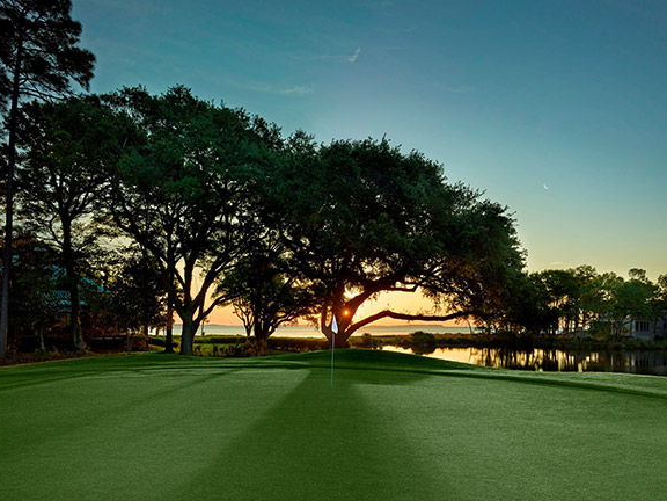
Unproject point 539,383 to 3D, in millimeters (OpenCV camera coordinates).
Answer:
(4509, 2909, 9596)

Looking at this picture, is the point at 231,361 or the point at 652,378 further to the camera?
the point at 231,361

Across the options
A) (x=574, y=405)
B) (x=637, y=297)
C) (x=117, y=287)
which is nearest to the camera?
(x=574, y=405)

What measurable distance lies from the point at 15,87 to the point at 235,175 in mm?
11296

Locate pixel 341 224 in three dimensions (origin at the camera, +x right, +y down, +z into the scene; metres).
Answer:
(0.35, -1.25, 20.68)

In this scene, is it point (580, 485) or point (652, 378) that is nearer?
point (580, 485)

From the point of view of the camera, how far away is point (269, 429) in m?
5.19

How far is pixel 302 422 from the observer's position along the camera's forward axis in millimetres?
5543

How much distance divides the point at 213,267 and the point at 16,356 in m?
10.2

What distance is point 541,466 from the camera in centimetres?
409

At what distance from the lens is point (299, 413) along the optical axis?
6.06m

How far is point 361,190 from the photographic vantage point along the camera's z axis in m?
21.3

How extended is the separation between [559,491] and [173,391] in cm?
642

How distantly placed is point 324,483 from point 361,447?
1061 millimetres

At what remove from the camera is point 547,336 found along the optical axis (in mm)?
59096

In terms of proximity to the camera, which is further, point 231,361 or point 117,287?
point 117,287

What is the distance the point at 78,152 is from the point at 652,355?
5706cm

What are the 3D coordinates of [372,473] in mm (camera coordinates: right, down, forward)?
(341, 1967, 3838)

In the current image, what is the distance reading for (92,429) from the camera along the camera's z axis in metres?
5.23

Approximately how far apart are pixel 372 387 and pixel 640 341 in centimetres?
6651

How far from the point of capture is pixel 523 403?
7229 millimetres

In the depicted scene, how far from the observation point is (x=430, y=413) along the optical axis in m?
6.22

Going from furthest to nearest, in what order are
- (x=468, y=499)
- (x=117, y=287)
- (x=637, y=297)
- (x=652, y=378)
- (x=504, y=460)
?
(x=637, y=297)
(x=117, y=287)
(x=652, y=378)
(x=504, y=460)
(x=468, y=499)
